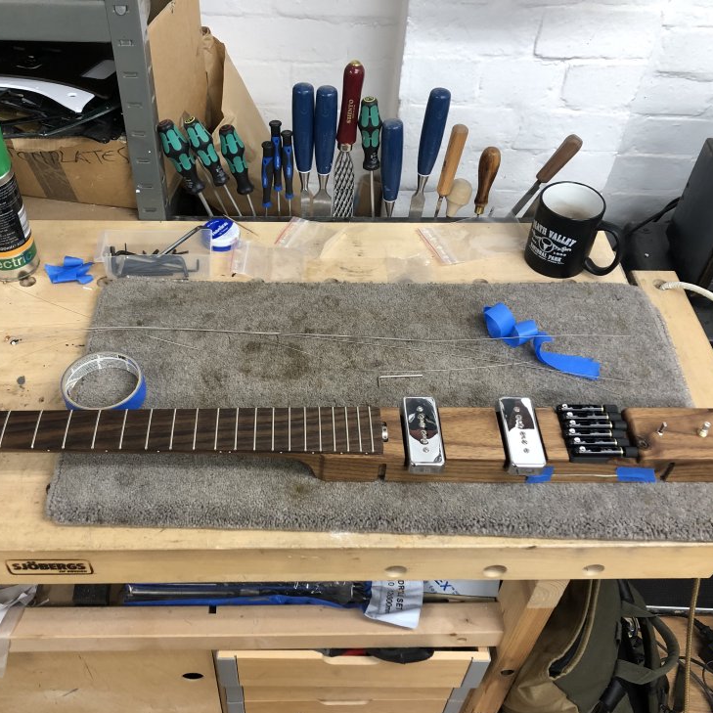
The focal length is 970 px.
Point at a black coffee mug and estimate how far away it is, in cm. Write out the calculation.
Position in the image: (568, 231)
Opposite edges: (557, 277), (580, 183)
Span in pixels = √((580 - 557)² + (277 - 183)²) = 97 px
Physical span ≈ 10.5 cm
Depth = focal length · physical span / span in pixels = 970 · 10.5 / 97 = 105.0 cm
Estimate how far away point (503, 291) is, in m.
1.042
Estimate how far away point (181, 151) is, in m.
1.069
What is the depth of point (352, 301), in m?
1.033
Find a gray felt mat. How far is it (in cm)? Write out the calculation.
Position in the image: (354, 383)
Opposite edges: (80, 393), (687, 403)
Span in pixels = √((687 - 80)² + (403 - 393)²) = 607 px
Physical span ≈ 59.3 cm
Depth = focal length · physical span / span in pixels = 970 · 59.3 / 607 = 94.8 cm
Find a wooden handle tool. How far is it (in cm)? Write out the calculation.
Position in the image: (450, 164)
Opposite edges: (434, 218), (462, 125)
Span in pixels = √((462 - 434)² + (218 - 125)²) = 97 px
Physical span ≈ 11.3 cm
Depth = focal length · physical span / span in pixels = 970 · 11.3 / 97 = 113.0 cm
